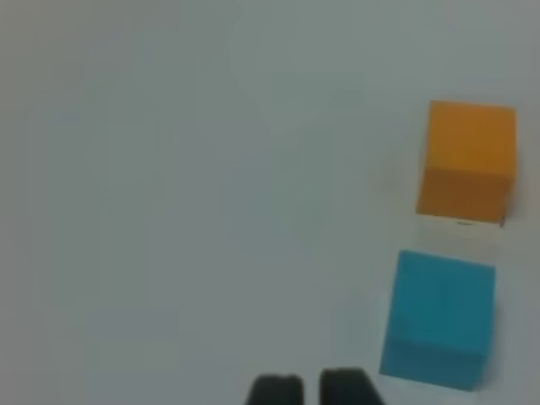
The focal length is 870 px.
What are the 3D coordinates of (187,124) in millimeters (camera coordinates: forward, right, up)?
(457, -43, 41)

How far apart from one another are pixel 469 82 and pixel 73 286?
23.5cm

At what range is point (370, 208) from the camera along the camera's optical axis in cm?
42.6

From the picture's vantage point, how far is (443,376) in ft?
1.203

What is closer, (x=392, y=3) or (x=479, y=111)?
(x=479, y=111)

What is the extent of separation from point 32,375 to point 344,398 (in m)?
0.296

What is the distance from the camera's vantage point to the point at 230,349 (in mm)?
383

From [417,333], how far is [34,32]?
0.283 metres

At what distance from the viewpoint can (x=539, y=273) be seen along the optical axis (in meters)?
0.405

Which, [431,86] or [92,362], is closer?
[92,362]

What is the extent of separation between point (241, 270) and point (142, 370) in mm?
65

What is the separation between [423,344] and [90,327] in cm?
14.6

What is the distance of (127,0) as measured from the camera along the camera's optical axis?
0.510 m

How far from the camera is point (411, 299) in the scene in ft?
1.170

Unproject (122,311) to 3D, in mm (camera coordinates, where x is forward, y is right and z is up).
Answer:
(393, -66, -49)

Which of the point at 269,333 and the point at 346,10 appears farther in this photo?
the point at 346,10

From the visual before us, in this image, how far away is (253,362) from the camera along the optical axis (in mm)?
379

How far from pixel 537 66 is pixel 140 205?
0.229 meters

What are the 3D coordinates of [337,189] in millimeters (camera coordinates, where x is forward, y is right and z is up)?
(432, 33, 6)

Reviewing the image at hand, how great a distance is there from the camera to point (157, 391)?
37.2 centimetres

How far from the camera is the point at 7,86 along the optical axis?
1.548 ft
